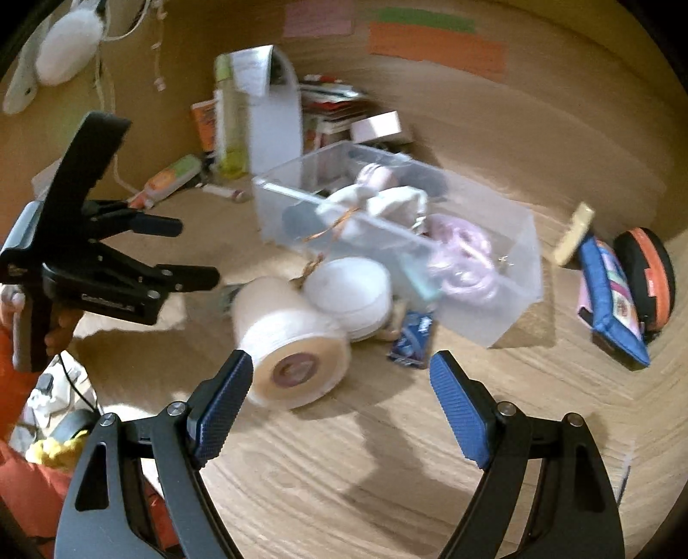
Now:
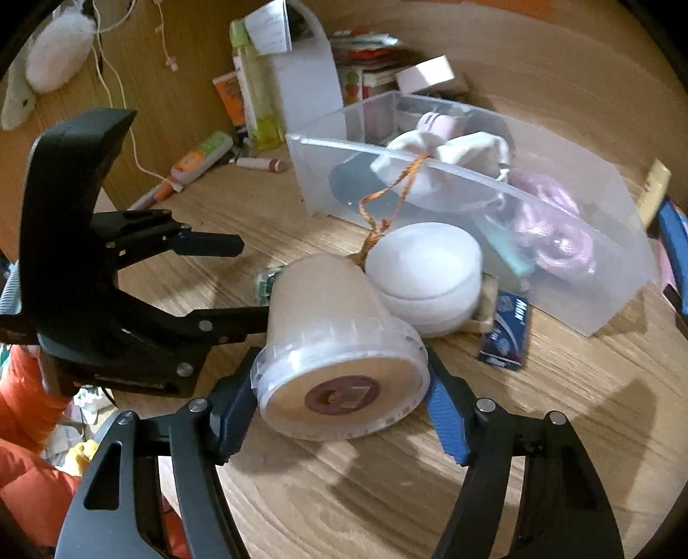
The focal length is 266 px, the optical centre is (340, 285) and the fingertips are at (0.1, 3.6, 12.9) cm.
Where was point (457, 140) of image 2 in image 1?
[387, 192]
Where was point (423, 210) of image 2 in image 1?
[354, 246]
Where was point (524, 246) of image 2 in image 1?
[432, 276]
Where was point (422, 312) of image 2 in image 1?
[343, 323]
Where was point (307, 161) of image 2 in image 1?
[266, 200]
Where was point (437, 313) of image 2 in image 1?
[354, 324]
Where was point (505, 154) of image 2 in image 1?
[422, 205]
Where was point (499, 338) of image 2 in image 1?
[405, 344]
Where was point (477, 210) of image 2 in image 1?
[397, 248]
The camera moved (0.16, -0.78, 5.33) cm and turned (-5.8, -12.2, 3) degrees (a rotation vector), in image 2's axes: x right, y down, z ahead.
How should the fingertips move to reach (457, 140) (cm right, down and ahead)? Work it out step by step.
Match in image 1: (387, 192)
Lens distortion: too large to triangulate
Depth by eye: about 14.4 cm
Right of the camera: about 7.7 cm
Down from the camera: about -9.5 cm
From the fingertips = (right, down, depth) - fingertips = (7.7, -9.5, 14.4) - (0.1, 3.6, 12.9) = (7.6, -13.1, 1.5) cm
Between the fingers? no
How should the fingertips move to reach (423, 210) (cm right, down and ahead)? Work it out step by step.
Match in image 1: (354, 246)
Lens distortion: too large to triangulate
Depth by eye: about 15.3 cm
Right of the camera: about 5.1 cm
Down from the camera: about -4.6 cm
From the fingertips = (right, down, depth) - fingertips = (5.1, -4.6, 15.3) - (0.1, 3.6, 12.9) = (5.0, -8.2, 2.4) cm
Between the fingers? no
